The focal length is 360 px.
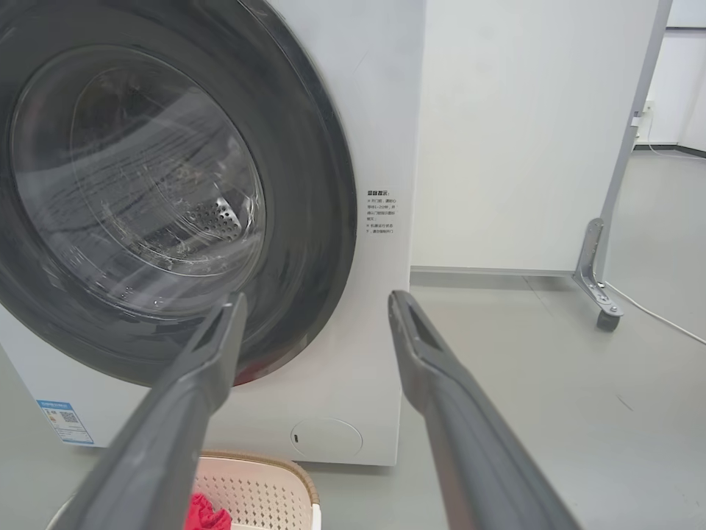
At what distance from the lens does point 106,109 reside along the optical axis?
39.2 cm

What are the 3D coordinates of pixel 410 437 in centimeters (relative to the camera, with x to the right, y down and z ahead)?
(10.6, 31.5, 64.8)

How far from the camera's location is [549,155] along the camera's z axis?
93.4cm

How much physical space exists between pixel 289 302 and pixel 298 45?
0.805ft

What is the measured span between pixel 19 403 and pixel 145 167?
0.744 m

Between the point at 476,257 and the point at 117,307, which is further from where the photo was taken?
the point at 476,257

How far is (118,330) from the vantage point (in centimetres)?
45.2

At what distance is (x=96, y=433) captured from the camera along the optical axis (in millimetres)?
560

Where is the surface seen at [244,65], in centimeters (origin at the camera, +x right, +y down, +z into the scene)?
(-9.5, -17.4, 32.5)

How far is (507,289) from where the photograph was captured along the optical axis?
3.748 ft

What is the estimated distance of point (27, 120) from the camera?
375mm

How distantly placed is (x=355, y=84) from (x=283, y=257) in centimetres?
18.2

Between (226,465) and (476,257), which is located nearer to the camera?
(226,465)

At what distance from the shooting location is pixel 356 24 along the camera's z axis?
326 mm

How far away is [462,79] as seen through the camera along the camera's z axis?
844mm

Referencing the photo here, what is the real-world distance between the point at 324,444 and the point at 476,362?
436 millimetres

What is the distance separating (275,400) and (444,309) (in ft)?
2.144

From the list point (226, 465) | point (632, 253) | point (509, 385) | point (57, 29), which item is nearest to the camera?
point (57, 29)

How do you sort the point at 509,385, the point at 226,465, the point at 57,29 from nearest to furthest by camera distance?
the point at 57,29 → the point at 226,465 → the point at 509,385

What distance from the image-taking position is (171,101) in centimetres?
37.5

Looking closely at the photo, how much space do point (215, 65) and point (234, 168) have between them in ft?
0.362

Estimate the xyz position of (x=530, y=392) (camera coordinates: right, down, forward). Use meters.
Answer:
(0.360, 0.260, 0.741)

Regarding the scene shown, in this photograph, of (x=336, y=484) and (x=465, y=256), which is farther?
(x=465, y=256)
